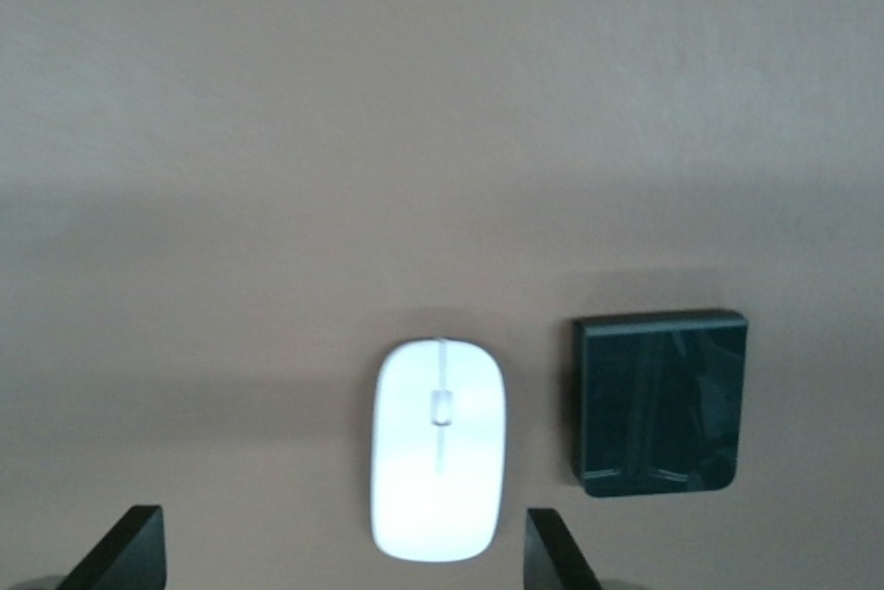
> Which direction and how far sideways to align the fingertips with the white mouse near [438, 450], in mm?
right by 34
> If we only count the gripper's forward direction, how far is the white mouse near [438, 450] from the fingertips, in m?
0.102
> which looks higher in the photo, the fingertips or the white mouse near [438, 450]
the white mouse near [438, 450]
